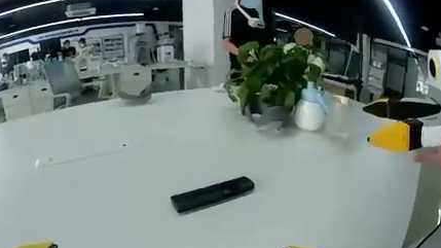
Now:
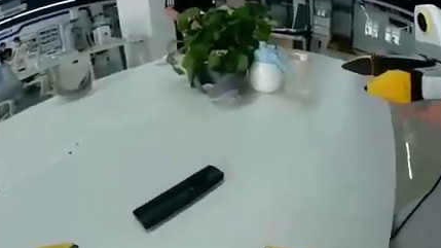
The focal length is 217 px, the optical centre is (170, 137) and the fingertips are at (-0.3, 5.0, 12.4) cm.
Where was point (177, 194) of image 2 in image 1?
[212, 192]
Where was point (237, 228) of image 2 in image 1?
[258, 229]
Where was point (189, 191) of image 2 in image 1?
[222, 192]
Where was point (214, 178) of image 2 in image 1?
[245, 187]
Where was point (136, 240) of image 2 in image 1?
[168, 221]
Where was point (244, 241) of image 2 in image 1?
[262, 240]
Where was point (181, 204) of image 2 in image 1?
[213, 200]
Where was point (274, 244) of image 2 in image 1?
[295, 245]
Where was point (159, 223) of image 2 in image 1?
[191, 211]
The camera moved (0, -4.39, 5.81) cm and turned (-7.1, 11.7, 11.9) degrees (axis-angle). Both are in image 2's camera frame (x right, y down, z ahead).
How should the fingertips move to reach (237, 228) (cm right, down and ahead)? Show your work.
In image 1: (258, 229)
Lens distortion: significant, but it mostly cancels in the depth
With the camera's turn undone = (258, 229) rotated by (7.1, -11.7, -11.9) degrees = (220, 181)
Parallax in y = 181 - 228 = -47 px
Pixels from centre = 181 - 137 = 44 px
Depth = (focal length × move down - pixels from centre × move ahead) / parallax = (217 × (-4.39) - 44 × 5.81) / (-47) = (-952.63 - 255.64) / (-47) = -1208.27 / (-47) = 25.7 cm
Right of the camera ≈ 8.8 cm
Down from the camera ≈ 12.0 cm
Offset = (right, down, depth) - fingertips = (8.8, 12.0, 25.7) - (-0.3, 5.0, 12.4) = (9.1, 7.0, 13.3) cm
Would closing now pinch that exact spot? no
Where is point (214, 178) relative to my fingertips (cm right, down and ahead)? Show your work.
In image 1: (245, 187)
Lens distortion: small
With the camera's turn undone = (245, 187) rotated by (7.1, -11.7, -11.9) degrees = (203, 147)
Parallax in y = 147 - 178 = -31 px
Pixels from centre = 147 - 137 = 10 px
Depth = (focal length × move down - pixels from centre × move ahead) / parallax = (217 × (-4.39) - 10 × 5.81) / (-31) = (-952.63 - 58.1) / (-31) = -1010.73 / (-31) = 32.6 cm
Right of the camera ≈ 6.7 cm
Down from the camera ≈ 6.3 cm
Offset = (right, down, depth) - fingertips = (6.7, 6.3, 32.6) - (-0.3, 5.0, 12.4) = (7.0, 1.3, 20.2) cm
Would closing now pinch that exact spot? no
